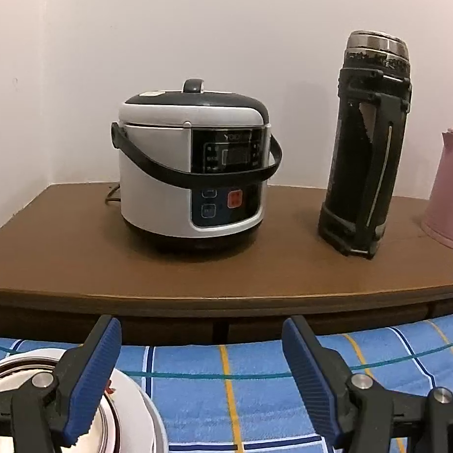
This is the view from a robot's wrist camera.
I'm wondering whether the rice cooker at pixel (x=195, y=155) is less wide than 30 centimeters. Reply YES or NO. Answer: YES.
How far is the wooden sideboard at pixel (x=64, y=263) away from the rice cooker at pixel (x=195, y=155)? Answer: ~220 millimeters.
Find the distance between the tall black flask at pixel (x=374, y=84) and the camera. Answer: ~302 millimeters.
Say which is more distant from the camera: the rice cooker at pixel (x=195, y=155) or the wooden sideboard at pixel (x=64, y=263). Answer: The wooden sideboard.
